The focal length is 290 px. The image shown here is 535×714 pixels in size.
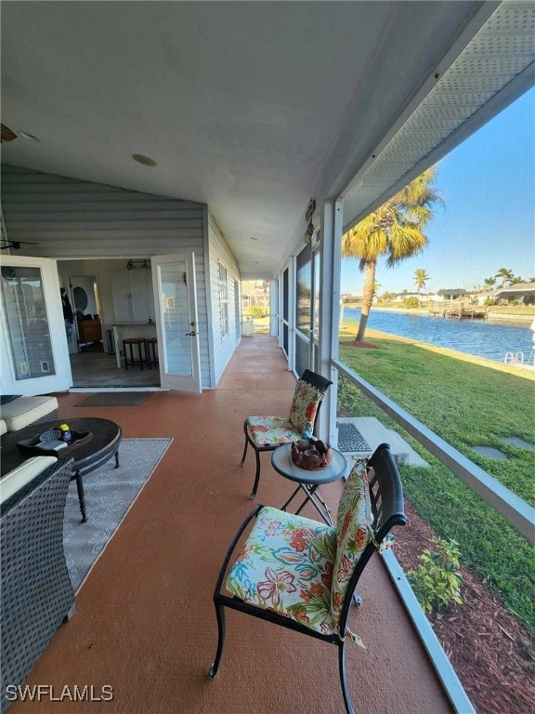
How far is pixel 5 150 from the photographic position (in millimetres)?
3693

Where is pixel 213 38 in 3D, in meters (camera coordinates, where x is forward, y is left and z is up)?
(1.45, 0.27, 1.57)

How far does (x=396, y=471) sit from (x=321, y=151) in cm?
234

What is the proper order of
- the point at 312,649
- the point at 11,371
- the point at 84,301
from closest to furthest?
the point at 312,649
the point at 11,371
the point at 84,301

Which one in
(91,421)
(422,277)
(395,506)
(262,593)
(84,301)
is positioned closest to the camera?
(395,506)

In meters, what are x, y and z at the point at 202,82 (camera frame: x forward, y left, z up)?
(1.79, 0.40, 1.67)

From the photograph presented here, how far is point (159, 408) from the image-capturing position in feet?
13.4

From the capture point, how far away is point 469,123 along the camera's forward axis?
1280 millimetres

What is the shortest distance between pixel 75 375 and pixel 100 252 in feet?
8.51

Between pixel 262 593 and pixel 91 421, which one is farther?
pixel 91 421

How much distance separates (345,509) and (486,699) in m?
0.88

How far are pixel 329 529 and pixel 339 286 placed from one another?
6.18 ft

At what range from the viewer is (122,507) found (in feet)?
6.93

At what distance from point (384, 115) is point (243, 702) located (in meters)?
2.54

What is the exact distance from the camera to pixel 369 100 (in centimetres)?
151

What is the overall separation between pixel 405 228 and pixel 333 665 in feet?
8.92

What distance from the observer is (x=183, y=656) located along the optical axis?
1.24 metres

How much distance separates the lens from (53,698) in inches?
44.0

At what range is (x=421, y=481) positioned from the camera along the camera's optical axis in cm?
246

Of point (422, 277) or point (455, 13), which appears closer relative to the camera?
point (455, 13)

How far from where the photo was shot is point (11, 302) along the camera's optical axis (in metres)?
4.33

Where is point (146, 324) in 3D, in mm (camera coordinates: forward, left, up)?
(6469, 2671, 706)
